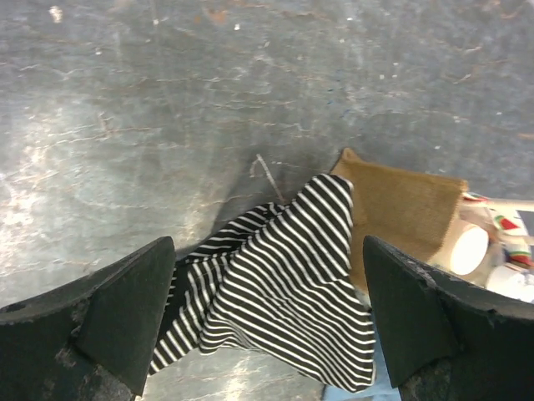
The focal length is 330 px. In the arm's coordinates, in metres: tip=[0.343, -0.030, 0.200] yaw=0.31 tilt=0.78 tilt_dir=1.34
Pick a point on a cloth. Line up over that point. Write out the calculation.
Cloth: at (265, 287)
Where the gripper would land: (179, 179)
Offset right in the picture ≈ 0.066 m
Offset up in the picture ≈ -0.106 m
Picture right, in the arm's axes = (cos(yaw), sin(yaw)) = (cos(0.31), sin(0.31)) = (0.952, 0.305)
Picture up, in the arm's axes = (-sin(yaw), cos(yaw)) = (-0.305, 0.952)
Move = offset right × picture right + offset up × picture up = 0.066 × (0.952, 0.305) + (-0.106) × (-0.305, 0.952) = (0.095, -0.081) m
Goal = tip + move = (0.343, -0.030) + (0.095, -0.081) = (0.438, -0.111) m
Distance to move = √(0.095² + (-0.081)²) = 0.125 m
Already lined up (within 0.02 m)? 0.125 ≥ 0.02, so no
